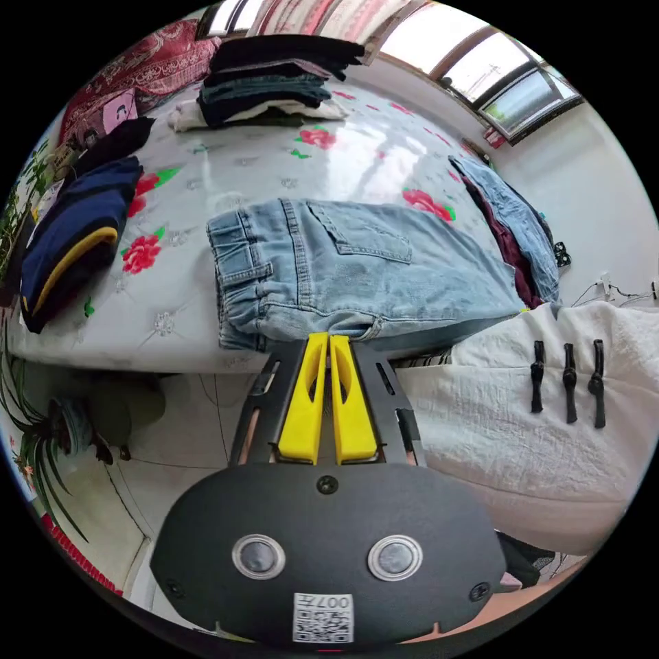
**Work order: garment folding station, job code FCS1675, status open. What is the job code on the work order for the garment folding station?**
The job code is FCS1675.

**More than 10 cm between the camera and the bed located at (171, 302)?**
Yes.

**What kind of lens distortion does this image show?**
It has a strong fisheye effect, with a round view surrounded by black corners.

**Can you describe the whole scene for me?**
A gripper with yellow fingers is held in front of a pale surface with a red flower pattern, where folded clothes are laid out. There are piles of clothing at the back and to the sides, and a whitish cloth with three dark strap-like items on the right. Windows are visible at the top and green plant leaves on the left.

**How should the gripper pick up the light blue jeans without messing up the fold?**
Pinch several layers together at a folded edge, then lift slowly and keep them level so the fold stays in place.

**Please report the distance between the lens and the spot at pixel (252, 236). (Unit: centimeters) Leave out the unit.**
21.4

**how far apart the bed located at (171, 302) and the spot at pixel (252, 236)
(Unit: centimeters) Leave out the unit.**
15.3

